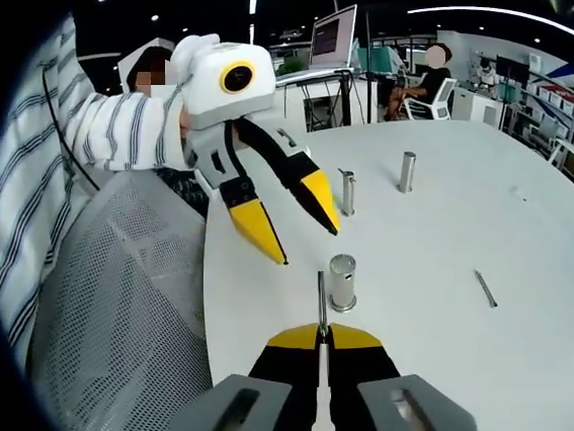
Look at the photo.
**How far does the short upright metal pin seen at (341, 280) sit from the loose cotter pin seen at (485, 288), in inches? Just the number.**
7.1

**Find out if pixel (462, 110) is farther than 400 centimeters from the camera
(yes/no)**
no

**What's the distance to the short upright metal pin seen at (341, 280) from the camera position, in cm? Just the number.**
15.0

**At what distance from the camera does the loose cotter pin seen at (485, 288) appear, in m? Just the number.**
0.150

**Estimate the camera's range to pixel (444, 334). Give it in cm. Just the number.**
13.5

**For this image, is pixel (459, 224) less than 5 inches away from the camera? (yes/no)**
no

